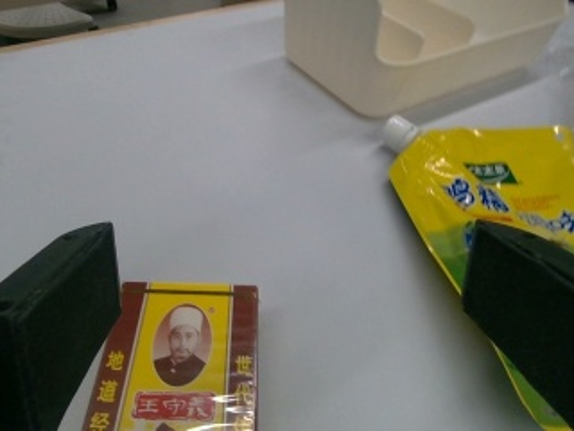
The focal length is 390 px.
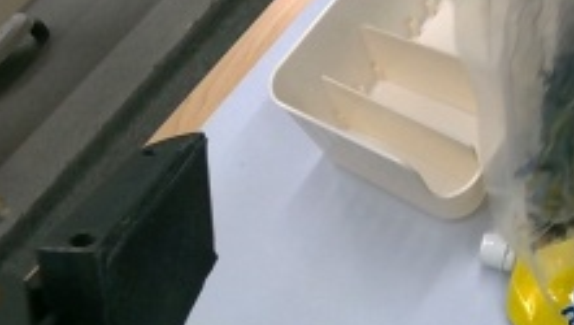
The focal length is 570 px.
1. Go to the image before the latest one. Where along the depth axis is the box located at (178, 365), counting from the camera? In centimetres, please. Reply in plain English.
Its depth is about 14 cm.
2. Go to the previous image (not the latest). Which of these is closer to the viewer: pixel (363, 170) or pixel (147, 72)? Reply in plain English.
Pixel (363, 170) is closer to the camera.
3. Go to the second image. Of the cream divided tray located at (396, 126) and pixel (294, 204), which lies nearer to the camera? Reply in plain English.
Should be the cream divided tray located at (396, 126).
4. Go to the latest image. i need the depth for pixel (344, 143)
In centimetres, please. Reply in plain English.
Roughly 34 cm from the viewpoint.
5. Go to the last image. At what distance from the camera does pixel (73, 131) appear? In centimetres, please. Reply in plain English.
About 155 cm from the camera.
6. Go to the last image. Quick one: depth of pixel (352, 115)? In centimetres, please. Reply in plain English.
I'd estimate 40 cm.
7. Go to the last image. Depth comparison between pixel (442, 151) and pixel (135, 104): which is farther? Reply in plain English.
I'd go with pixel (135, 104).
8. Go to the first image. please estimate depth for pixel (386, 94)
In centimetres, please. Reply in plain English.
That's 28 cm.
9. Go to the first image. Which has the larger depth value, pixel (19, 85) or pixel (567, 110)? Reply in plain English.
Pixel (567, 110), by depth.
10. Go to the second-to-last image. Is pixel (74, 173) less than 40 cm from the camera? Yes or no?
Yes
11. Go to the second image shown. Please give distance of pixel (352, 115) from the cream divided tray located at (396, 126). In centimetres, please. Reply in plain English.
The distance is about 5 cm.
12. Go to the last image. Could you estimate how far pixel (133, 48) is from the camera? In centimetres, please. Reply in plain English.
It's about 164 cm away.
